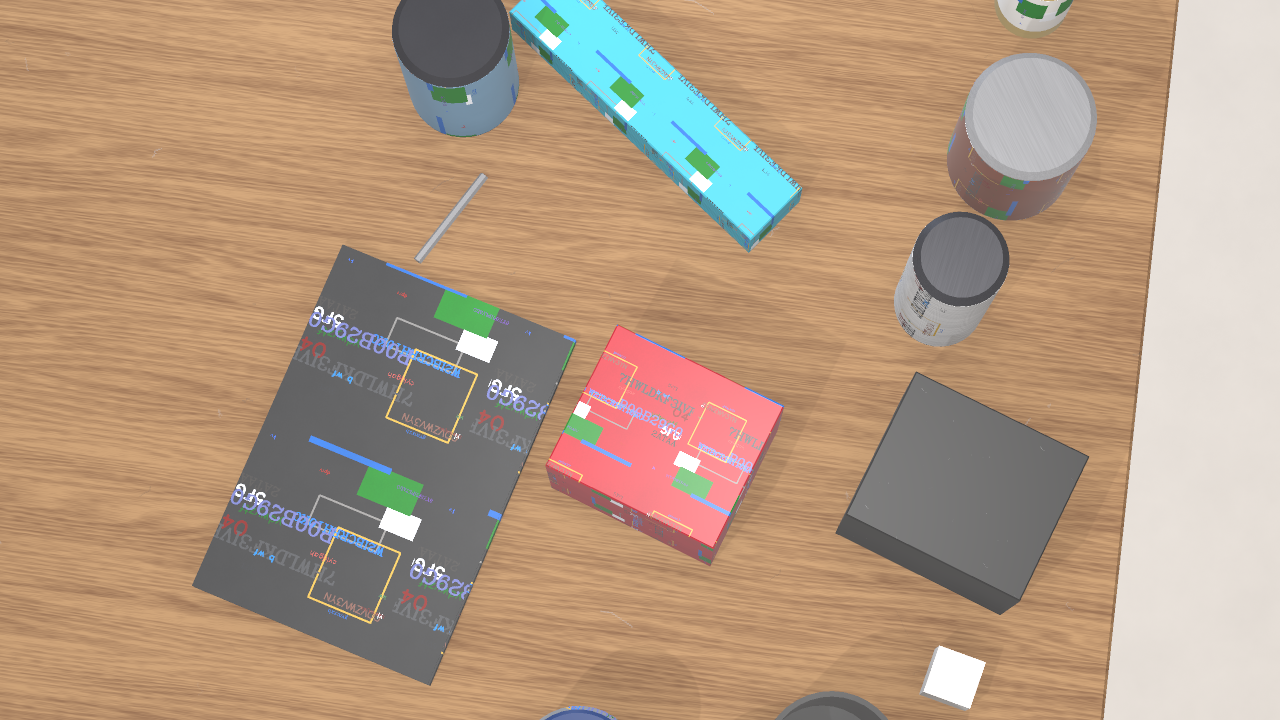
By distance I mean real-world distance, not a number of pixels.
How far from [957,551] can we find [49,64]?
619mm

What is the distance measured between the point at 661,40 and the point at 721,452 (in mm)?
283

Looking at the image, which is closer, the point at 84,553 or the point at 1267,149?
the point at 84,553

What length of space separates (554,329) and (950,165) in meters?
0.253

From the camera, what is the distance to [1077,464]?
158.5 cm

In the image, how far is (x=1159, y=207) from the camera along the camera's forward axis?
2667mm

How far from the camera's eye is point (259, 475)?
1.671 m

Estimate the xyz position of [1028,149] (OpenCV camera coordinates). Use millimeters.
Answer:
(217, -117, 1598)

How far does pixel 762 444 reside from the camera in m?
1.583

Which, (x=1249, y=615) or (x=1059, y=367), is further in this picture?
(x=1249, y=615)

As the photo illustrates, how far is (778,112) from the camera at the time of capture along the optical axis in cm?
171.6

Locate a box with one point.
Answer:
(962, 495)

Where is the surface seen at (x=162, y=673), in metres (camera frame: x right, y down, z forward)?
(-0.277, 0.182, 1.661)

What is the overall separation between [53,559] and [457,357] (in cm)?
26.3

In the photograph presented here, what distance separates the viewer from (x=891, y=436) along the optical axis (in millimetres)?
1588

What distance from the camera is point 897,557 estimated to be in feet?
5.387

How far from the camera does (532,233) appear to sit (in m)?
1.704
